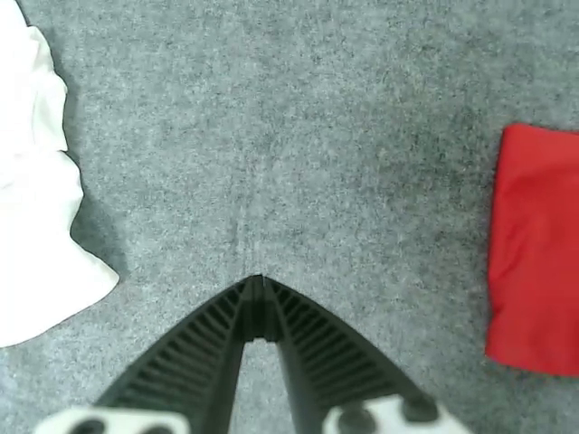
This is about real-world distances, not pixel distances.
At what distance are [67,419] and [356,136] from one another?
0.23m

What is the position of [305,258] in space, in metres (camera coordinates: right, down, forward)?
(0.012, 0.027, 0.272)

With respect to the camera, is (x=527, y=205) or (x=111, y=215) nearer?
(x=527, y=205)

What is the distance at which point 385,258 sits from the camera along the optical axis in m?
0.27

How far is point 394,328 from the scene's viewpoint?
0.876 ft

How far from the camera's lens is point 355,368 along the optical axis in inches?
3.50

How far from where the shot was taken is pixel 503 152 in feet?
0.85

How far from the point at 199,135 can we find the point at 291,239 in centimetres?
9.5

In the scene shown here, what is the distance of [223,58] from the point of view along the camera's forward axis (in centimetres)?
28.0

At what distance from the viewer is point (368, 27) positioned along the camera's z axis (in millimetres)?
273

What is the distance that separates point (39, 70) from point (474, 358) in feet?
1.13

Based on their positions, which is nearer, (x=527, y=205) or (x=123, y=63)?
(x=527, y=205)

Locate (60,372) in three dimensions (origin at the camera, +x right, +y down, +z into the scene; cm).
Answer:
(-15.9, 10.8, 28.5)

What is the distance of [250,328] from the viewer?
12.0cm

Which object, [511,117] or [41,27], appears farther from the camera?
[41,27]

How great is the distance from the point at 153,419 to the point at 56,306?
0.24 meters

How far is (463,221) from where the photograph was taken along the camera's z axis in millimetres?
265

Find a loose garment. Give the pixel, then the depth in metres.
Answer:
(32, 227), 0.268 metres
